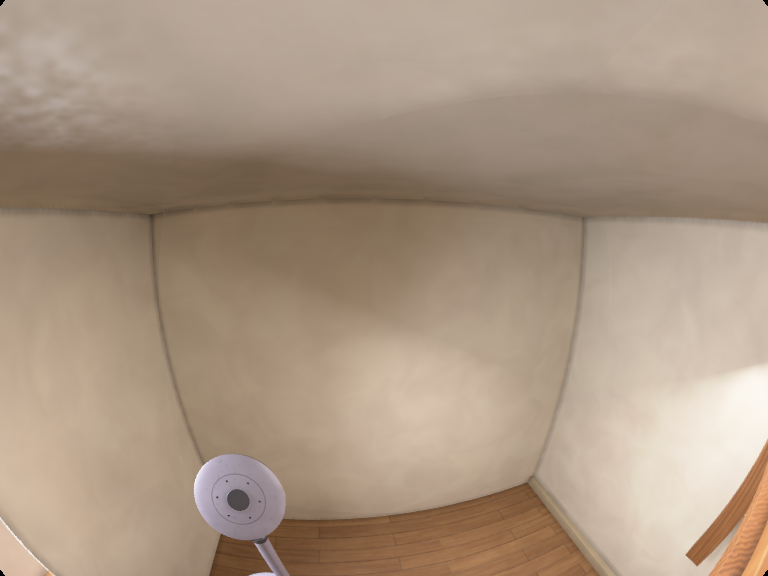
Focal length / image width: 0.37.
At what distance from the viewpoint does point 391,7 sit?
172 millimetres

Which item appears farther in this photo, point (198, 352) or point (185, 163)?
point (198, 352)

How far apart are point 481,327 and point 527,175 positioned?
1178mm

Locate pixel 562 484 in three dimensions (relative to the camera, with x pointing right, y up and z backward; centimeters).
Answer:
(160.6, -176.8, -179.9)

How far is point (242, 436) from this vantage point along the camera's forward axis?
168.8 centimetres

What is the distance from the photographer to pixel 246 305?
154.8 cm

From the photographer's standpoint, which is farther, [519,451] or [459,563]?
[519,451]

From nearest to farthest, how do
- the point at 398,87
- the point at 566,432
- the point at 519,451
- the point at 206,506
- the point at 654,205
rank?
the point at 398,87, the point at 206,506, the point at 654,205, the point at 566,432, the point at 519,451

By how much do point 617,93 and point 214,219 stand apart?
1775 millimetres

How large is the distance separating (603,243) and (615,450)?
1.51m

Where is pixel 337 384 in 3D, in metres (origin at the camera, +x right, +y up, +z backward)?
(-0.292, -0.606, -1.716)

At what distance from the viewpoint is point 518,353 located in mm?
1886

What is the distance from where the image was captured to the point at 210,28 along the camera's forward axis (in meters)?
0.16

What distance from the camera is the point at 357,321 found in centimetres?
166.4

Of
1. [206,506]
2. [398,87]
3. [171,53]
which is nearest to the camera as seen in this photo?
[171,53]

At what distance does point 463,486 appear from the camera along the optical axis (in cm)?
207.9

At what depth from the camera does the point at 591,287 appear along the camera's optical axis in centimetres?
177.0

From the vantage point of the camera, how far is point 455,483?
205.3cm

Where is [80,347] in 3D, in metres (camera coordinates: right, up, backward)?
(-1.353, -0.265, -0.741)

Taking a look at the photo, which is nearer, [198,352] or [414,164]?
[414,164]

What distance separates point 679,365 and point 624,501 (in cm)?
107.5

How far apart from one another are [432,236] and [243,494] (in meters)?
1.53

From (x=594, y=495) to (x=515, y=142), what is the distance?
2.54 metres
